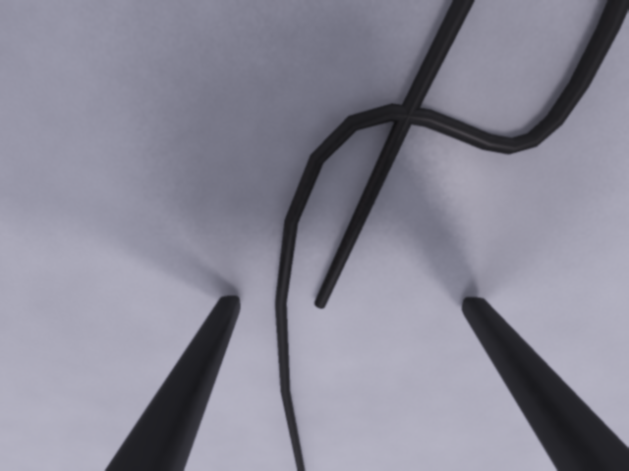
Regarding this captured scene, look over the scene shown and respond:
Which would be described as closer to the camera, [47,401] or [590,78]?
[590,78]

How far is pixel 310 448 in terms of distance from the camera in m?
0.157

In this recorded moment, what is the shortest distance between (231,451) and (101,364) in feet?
0.259

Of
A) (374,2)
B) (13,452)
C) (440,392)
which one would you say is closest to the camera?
(374,2)

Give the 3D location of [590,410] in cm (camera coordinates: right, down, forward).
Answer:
(5.8, 3.7, 6.6)

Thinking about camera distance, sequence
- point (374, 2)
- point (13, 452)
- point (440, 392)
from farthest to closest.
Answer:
point (13, 452)
point (440, 392)
point (374, 2)

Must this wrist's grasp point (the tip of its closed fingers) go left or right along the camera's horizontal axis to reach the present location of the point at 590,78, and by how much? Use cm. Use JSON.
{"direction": "right", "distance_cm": 5.0}

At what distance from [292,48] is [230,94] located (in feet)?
0.062

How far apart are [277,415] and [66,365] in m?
0.092

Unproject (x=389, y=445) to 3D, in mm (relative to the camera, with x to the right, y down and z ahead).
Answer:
(37, 103, 154)

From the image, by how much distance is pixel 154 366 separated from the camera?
130mm

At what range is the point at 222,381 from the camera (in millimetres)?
134

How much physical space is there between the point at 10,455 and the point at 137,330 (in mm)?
135

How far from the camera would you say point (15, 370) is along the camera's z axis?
0.441 feet

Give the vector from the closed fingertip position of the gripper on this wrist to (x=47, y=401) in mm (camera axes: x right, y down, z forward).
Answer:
(-135, 53, 37)

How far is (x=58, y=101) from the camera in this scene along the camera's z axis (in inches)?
3.20

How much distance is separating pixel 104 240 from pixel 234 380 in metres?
0.075

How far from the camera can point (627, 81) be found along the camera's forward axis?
7.5 centimetres

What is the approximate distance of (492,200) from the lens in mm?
91

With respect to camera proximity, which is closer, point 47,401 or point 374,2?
point 374,2

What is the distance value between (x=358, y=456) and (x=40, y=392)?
15.2 cm

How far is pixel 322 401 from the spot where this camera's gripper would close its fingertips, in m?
0.059

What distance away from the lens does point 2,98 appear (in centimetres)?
8.1

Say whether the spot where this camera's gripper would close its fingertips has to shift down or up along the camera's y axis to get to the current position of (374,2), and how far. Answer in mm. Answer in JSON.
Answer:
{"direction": "up", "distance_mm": 75}

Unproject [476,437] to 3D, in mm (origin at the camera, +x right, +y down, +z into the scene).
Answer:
(76, 95, 148)

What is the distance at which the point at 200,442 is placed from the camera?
157 millimetres
